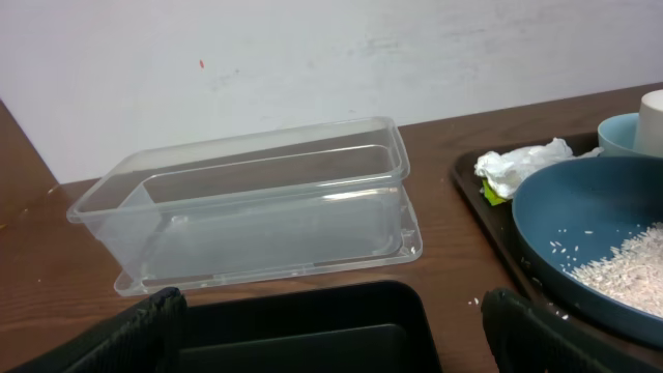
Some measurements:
Seen in this image, does the gripper lie left or right of the light blue bowl located at (617, 127)?
Left
Does the white cup located at (647, 145) lie to the right of the gripper in the frame?
Yes
Moving 11 centimetres along the pointing direction, do the gripper's fingertips overshoot the white cup located at (647, 145)?
No
